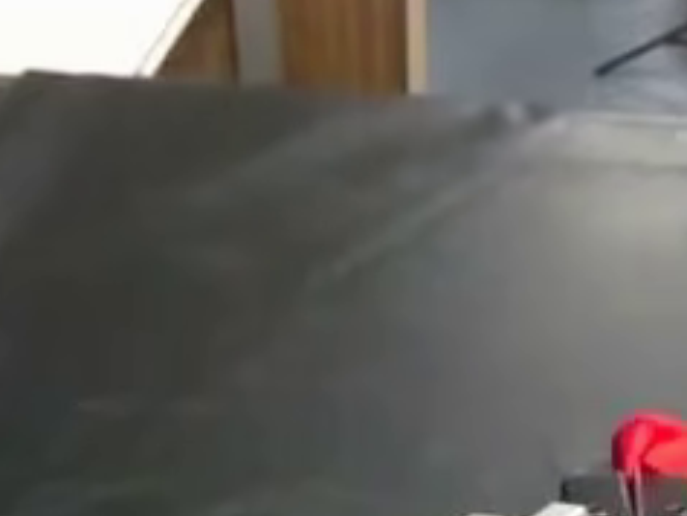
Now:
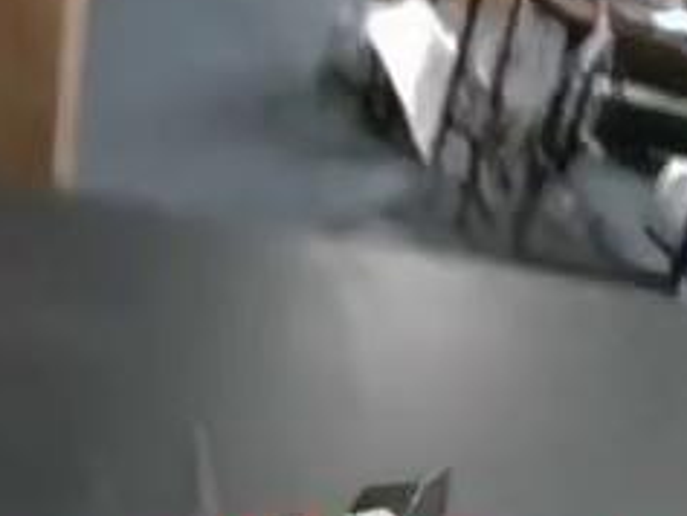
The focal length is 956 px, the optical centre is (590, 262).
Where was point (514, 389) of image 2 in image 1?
out of view
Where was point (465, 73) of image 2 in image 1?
out of view
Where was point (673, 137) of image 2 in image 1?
out of view
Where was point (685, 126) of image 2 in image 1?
out of view
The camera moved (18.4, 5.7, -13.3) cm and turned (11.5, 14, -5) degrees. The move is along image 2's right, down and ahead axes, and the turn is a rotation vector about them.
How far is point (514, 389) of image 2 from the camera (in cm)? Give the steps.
In image 1: out of view, so can't triangulate
Depth by eye ≈ 53.4 cm
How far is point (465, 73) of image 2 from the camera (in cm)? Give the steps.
In image 1: out of view, so can't triangulate
Depth by eye ≈ 341.2 cm
